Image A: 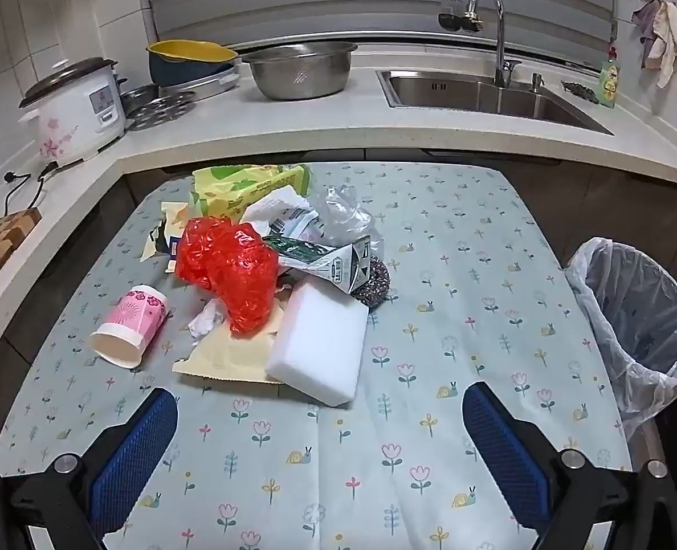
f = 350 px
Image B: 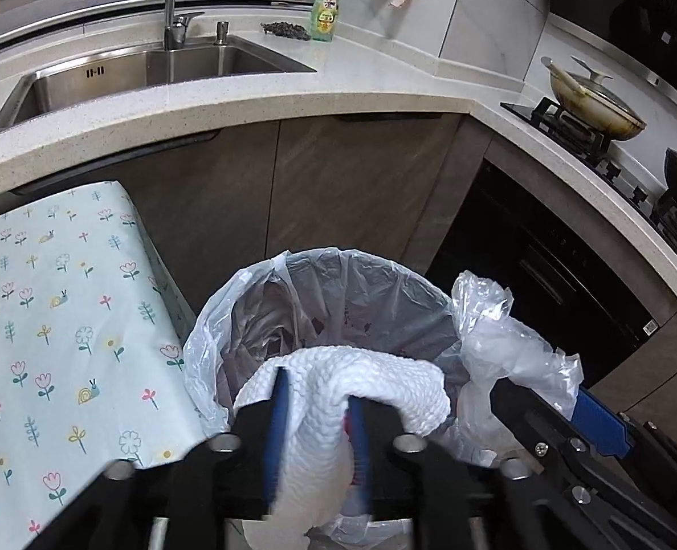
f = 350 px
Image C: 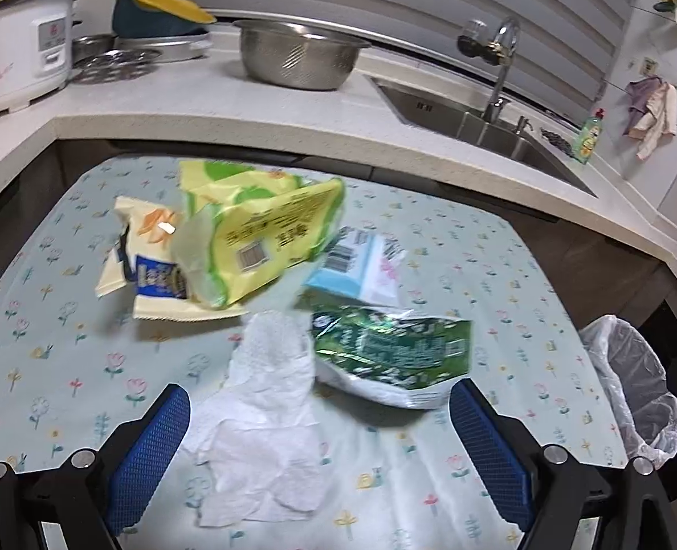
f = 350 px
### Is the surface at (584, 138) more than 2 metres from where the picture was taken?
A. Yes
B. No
B

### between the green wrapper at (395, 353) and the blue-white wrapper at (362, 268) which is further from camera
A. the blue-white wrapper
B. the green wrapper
A

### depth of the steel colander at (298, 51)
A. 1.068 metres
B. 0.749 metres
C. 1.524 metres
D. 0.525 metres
D

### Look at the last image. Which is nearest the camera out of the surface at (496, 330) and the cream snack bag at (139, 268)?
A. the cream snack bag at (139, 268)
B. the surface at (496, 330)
A

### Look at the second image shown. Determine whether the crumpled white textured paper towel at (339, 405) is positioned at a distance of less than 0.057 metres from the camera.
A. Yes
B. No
B

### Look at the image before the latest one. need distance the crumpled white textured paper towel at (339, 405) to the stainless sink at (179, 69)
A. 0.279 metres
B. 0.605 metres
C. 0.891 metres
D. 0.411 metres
C

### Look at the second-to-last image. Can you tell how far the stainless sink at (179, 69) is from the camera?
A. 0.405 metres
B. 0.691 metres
B

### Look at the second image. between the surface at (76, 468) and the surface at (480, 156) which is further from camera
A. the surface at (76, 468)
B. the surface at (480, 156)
B

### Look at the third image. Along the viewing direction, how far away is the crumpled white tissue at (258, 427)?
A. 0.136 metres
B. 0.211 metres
B

